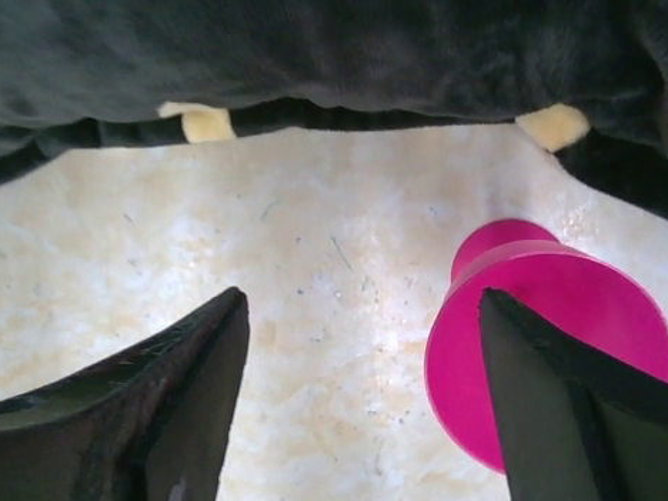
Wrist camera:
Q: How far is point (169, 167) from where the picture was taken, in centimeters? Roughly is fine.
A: 39 centimeters, roughly.
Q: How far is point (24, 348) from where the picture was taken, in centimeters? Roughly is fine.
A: 43 centimeters, roughly.
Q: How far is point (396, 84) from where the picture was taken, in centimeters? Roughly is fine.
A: 25 centimeters, roughly.
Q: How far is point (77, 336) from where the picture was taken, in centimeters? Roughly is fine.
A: 42 centimeters, roughly.
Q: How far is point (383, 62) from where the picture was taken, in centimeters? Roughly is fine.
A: 23 centimeters, roughly.
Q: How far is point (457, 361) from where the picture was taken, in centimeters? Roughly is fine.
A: 20 centimeters, roughly.
